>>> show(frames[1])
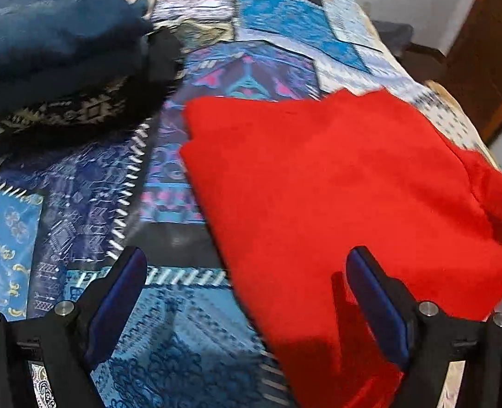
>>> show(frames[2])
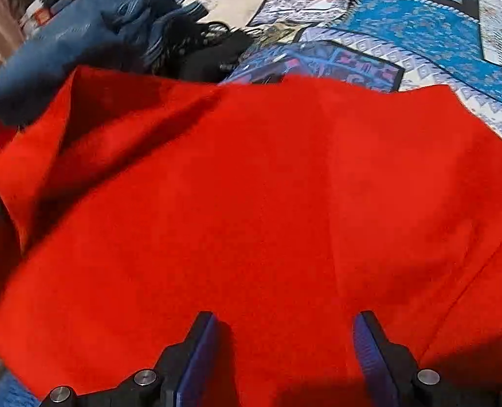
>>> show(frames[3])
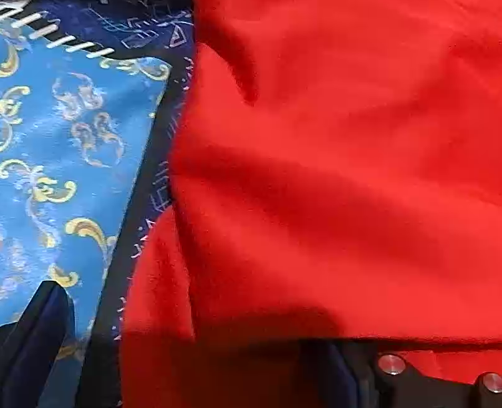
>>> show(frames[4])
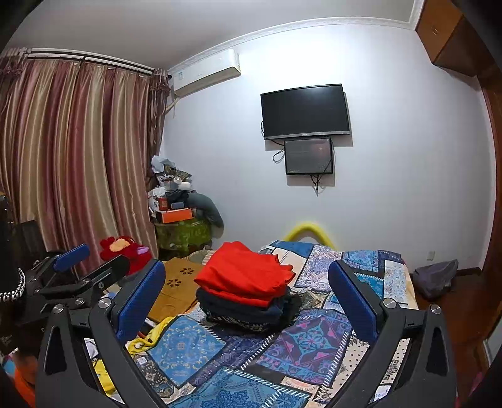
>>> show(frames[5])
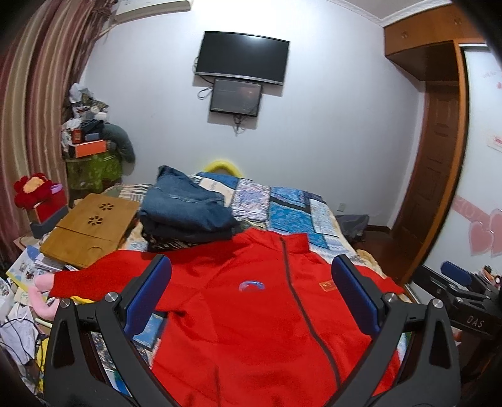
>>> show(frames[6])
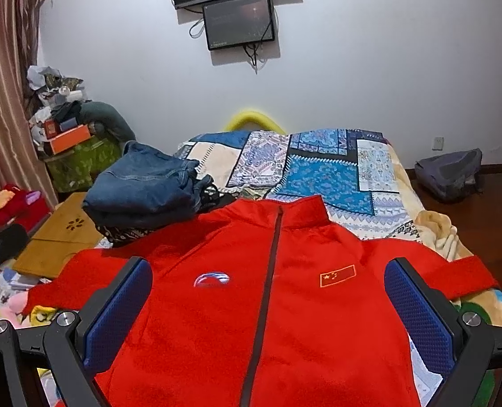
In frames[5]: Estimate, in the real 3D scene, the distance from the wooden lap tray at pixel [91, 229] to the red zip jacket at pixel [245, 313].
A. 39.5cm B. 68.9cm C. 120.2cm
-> B.
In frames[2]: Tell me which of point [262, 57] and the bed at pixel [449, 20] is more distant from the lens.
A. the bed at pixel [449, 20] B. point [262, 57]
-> A.
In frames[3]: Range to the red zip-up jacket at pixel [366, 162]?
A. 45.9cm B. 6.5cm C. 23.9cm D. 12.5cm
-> D.
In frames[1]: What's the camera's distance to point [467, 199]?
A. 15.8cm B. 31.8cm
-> A.
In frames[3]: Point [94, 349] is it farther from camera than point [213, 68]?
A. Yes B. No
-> B.
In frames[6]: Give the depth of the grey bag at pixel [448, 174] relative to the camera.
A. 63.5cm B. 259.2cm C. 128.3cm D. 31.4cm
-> C.
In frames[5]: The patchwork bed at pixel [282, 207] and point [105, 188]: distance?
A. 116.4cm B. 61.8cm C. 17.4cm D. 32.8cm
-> A.
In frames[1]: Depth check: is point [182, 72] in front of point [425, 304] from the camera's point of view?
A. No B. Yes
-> A.
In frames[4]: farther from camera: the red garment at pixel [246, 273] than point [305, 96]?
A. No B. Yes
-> A.
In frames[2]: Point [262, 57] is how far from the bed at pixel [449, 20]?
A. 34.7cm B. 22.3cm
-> A.
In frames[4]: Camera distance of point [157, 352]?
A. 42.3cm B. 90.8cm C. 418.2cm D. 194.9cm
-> A.
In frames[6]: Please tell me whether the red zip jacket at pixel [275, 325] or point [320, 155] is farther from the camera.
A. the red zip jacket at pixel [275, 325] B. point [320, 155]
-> B.
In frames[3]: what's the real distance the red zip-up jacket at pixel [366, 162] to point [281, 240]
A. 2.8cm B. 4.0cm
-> B.
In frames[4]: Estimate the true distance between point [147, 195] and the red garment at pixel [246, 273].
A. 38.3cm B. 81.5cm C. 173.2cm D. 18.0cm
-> C.
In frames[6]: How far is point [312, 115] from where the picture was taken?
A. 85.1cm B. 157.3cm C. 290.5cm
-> B.
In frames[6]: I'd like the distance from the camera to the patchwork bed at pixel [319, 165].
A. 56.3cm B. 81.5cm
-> B.
